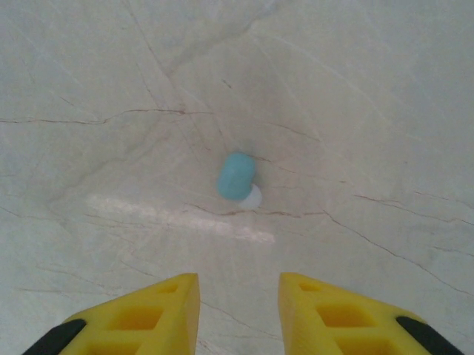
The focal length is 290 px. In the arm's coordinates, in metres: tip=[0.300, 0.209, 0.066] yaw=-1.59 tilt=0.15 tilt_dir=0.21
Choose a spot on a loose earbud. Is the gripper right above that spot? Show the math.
Loose earbud: pixel (237, 177)
Going straight down, the gripper lands at: (241, 215)
Gap right in the picture ≈ -0.001 m
Gap up in the picture ≈ 0.024 m
Picture right, in the arm's axes = (cos(yaw), sin(yaw)) = (cos(-1.59), sin(-1.59)) = (-0.019, -1.000)
Picture up, in the arm's axes = (-sin(yaw), cos(yaw)) = (1.000, -0.019)
Move = gap right × picture right + gap up × picture up = -0.001 × (-0.019, -1.000) + 0.024 × (1.000, -0.019) = (0.024, 0.001) m
New position = tip + move = (0.300, 0.209) + (0.024, 0.001) = (0.324, 0.210) m
Length of the move = √(0.024² + 0.001²) = 0.024 m
Lined up (within 0.02 m)? 0.024 ≥ 0.02, so no
